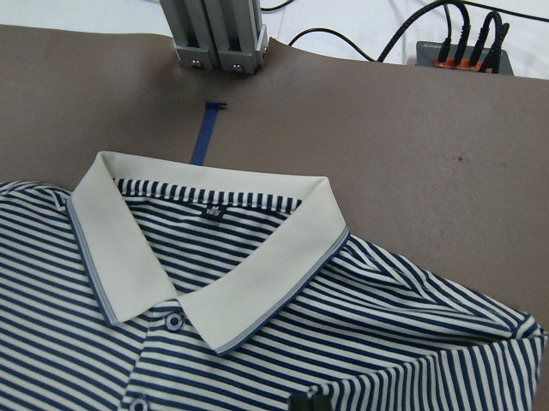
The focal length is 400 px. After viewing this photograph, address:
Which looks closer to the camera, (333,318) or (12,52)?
(333,318)

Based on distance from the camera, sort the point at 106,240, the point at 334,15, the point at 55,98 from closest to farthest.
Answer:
the point at 106,240 → the point at 55,98 → the point at 334,15

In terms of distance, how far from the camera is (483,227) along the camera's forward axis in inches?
10.35

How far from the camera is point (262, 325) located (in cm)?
23.8

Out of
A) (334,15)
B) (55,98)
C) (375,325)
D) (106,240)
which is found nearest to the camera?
(375,325)

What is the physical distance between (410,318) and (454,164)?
11.5cm

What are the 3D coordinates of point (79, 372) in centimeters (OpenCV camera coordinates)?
(-11.9, 10.2, 23.9)

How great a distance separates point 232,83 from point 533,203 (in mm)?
234

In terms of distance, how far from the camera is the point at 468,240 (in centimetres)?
26.0

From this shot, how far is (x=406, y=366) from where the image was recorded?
0.233 m

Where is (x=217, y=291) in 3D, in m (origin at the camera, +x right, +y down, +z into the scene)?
(-0.037, 0.056, 0.253)

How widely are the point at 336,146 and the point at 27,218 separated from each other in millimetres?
227

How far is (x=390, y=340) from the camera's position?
0.783 ft

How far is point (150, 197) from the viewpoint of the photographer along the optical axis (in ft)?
0.908

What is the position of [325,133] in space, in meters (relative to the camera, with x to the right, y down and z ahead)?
(0.037, -0.053, 0.295)

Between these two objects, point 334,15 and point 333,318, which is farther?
point 334,15

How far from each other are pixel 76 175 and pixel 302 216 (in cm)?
17.0

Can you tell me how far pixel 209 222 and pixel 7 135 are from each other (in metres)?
0.182

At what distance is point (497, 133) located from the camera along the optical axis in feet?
0.945

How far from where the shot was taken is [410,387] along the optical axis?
228mm

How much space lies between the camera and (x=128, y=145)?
0.301 meters

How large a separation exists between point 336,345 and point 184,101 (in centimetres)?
21.1

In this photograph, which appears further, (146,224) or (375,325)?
(146,224)
